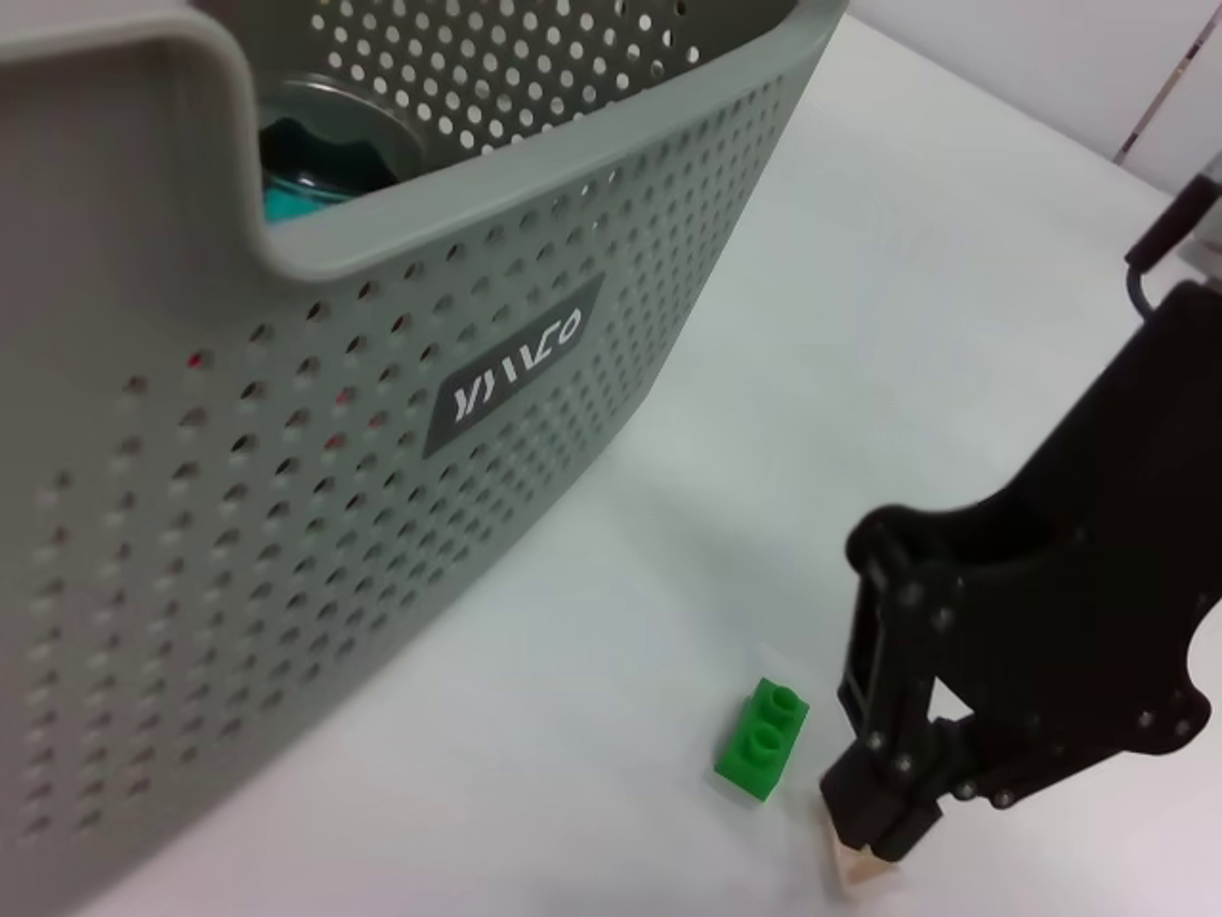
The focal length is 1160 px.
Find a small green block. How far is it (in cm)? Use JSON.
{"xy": [764, 736], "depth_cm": 30.8}
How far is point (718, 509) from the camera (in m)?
0.381
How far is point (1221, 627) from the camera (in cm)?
42.3
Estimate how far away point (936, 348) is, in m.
0.505
